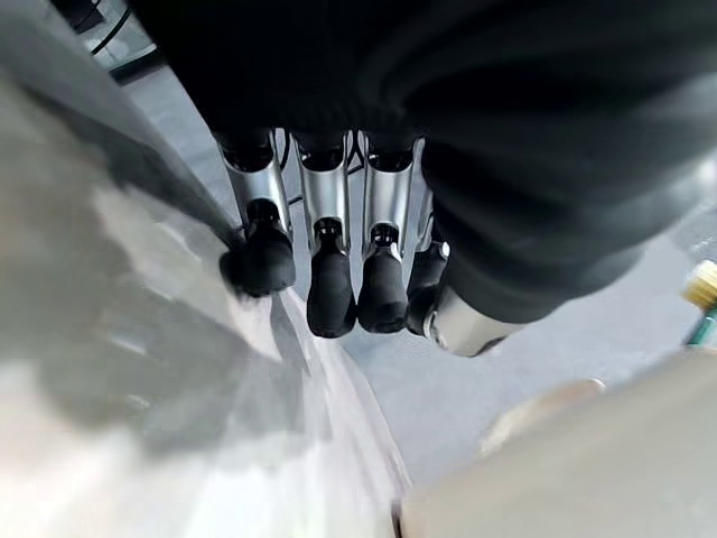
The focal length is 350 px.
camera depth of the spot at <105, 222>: 6.8 cm
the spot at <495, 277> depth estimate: 7.5 cm
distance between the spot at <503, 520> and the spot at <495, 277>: 13.4 cm
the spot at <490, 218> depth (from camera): 6.4 cm
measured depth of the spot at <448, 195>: 6.7 cm
